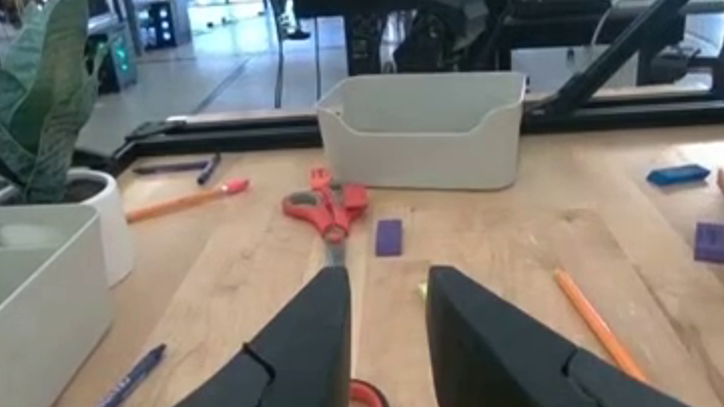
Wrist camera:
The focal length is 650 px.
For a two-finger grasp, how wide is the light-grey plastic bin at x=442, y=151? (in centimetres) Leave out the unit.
17.5

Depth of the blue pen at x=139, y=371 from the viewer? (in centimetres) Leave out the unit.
38.8

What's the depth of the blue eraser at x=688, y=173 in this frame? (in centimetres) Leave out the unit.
57.7

